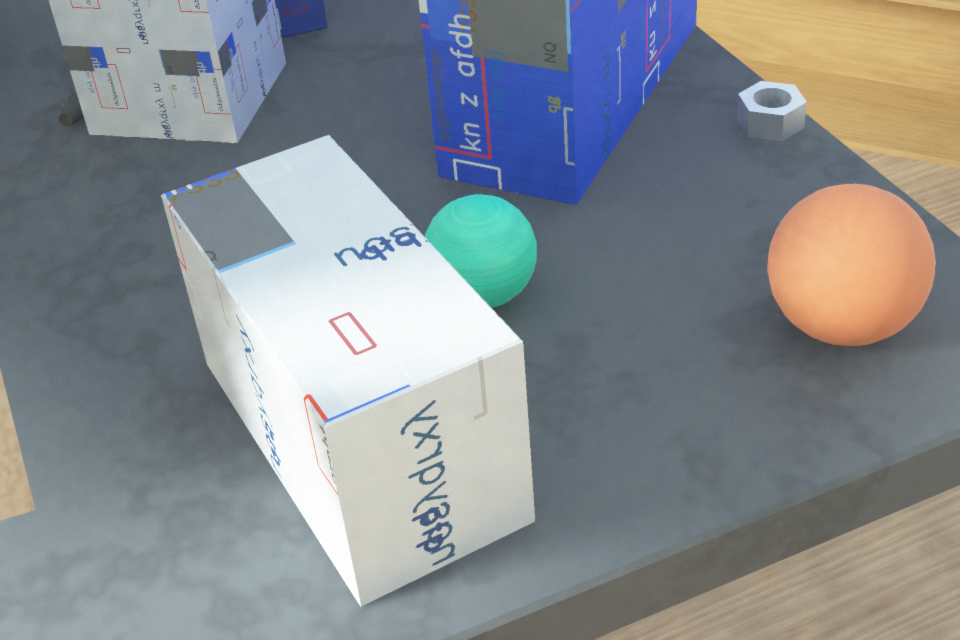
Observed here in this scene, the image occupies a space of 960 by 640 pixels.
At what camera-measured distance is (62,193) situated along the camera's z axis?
598 mm

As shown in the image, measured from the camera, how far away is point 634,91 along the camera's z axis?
23.67 inches

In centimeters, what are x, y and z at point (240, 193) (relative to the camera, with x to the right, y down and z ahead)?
(-7.9, -4.2, 44.9)

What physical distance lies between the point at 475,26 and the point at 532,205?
0.08 metres

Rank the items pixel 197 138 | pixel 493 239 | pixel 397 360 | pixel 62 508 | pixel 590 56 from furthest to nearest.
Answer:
pixel 197 138 > pixel 590 56 > pixel 493 239 > pixel 62 508 > pixel 397 360

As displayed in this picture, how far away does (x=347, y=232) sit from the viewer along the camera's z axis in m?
0.43

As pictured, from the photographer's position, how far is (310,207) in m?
0.44

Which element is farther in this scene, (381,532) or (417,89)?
(417,89)

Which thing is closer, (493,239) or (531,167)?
(493,239)

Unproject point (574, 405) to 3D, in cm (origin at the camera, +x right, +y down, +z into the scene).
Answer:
(3.3, 3.0, 47.4)

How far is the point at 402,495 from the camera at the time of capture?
39.4 cm

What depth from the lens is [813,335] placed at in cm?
47.4

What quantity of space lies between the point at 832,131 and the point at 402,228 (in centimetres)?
187.4

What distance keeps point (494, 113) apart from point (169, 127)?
0.535 ft

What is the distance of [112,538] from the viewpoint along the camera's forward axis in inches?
17.41

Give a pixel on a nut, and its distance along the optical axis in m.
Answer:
(771,111), 0.582 m

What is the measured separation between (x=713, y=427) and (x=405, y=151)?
21.3 cm

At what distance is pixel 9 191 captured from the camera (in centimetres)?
60.2
